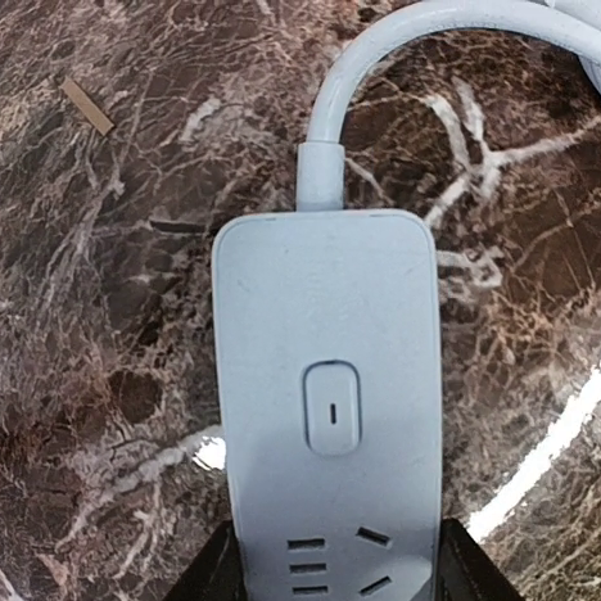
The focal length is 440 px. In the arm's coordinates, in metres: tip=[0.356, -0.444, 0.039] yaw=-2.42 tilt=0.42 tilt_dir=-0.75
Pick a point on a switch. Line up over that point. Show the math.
Switch: at (333, 384)
Where the gripper would land: (345, 543)
Error right in the picture ~ 0.000 m
Error up in the picture ~ 0.040 m
Picture right, in the arm's axes = (cos(yaw), sin(yaw)) = (cos(-2.42), sin(-2.42)) = (-0.751, -0.661)
Picture up, in the arm's axes = (-sin(yaw), cos(yaw)) = (0.661, -0.751)
Move = error right * picture right + error up * picture up = 0.000 * (-0.751, -0.661) + 0.040 * (0.661, -0.751) = (0.026, -0.030) m
New position = tip + move = (0.356, -0.444) + (0.026, -0.030) = (0.382, -0.474) m
Length of the move = sqrt(0.026**2 + (-0.030)**2) = 0.040 m
Lined up before the move (within 0.02 m)? 0.040 >= 0.02, so no
